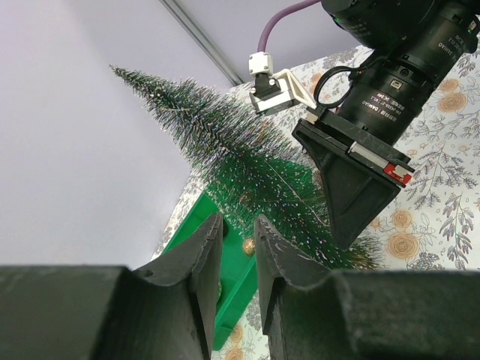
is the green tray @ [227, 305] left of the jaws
Yes.
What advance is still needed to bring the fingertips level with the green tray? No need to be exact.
73 millimetres ahead.
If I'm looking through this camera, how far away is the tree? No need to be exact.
I'd estimate 289 millimetres.
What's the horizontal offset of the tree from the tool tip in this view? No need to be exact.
12 millimetres right, approximately.
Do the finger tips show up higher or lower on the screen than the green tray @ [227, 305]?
In the photo, the finger tips appear higher than the green tray @ [227, 305].
